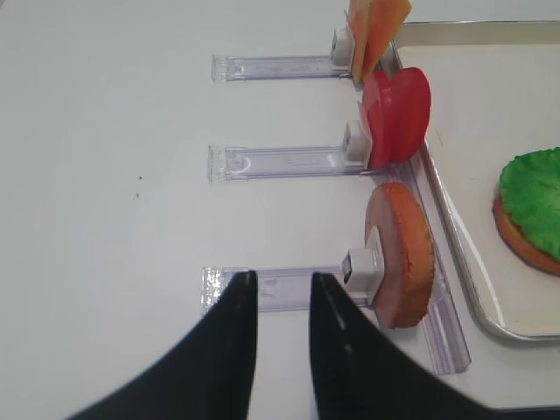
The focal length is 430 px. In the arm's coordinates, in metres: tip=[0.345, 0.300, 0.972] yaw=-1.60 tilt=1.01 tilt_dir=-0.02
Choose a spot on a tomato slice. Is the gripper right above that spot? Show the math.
Tomato slice: at (411, 102)
Spot straight below the gripper: (290, 415)
Gap right in the image ≈ 0.104 m
Gap up in the image ≈ 0.212 m
Image right, in the arm's axes = (cos(yaw), sin(yaw)) = (cos(-1.60), sin(-1.60)) = (-0.029, -1.000)
Image up, in the arm's axes = (-sin(yaw), cos(yaw)) = (1.000, -0.029)
Move = gap right × image right + gap up × image up = 0.104 × (-0.029, -1.000) + 0.212 × (1.000, -0.029) = (0.209, -0.110) m
New position = tip + move = (0.345, 0.300) + (0.209, -0.110) = (0.554, 0.190) m
Length of the move = √(0.209² + (-0.110)²) = 0.236 m
Lined up (within 0.02 m)? 0.236 ≥ 0.02, so no
